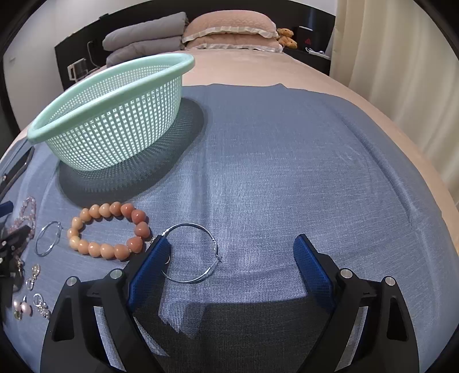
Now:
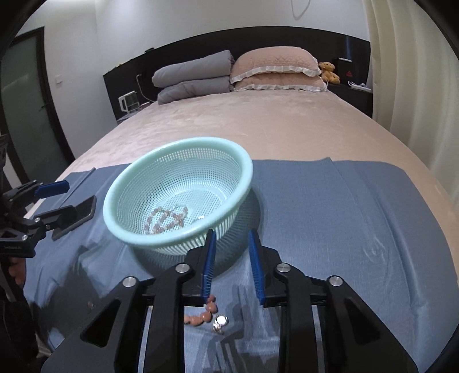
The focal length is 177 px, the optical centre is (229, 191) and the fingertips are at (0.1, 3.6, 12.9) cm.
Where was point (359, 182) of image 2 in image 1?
[316, 103]
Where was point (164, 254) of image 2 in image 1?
[88, 170]
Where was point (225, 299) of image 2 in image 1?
[161, 217]
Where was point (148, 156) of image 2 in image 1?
[85, 82]
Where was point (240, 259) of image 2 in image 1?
[178, 162]
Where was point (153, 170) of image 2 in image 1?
[91, 94]
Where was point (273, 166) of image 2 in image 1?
[220, 88]
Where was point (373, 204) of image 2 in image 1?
[335, 120]
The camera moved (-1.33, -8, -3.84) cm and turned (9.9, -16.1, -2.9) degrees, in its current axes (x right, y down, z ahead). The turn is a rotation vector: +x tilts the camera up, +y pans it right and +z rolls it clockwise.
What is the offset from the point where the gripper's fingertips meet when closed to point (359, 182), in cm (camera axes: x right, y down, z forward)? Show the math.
In image 1: (316, 103)
Lens distortion: too large to triangulate
Depth ≈ 24.8 cm
Right of the camera ≈ 22.9 cm
Down from the camera ≈ -1.6 cm
From the fingertips = (right, down, depth) − fingertips = (22.9, -1.6, 24.8) − (0.1, 3.6, 12.9) = (22.8, -5.2, 11.9) cm
Between the fingers? no
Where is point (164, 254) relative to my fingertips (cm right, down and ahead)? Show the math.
In image 1: (88, 170)
Lens distortion: too large to triangulate
Depth ≈ 21.4 cm
Right of the camera ≈ -8.6 cm
Down from the camera ≈ 8.4 cm
From the fingertips = (right, down, depth) − fingertips = (-8.6, 8.4, 21.4) − (0.1, 3.6, 12.9) = (-8.7, 4.8, 8.5) cm
Between the fingers? no
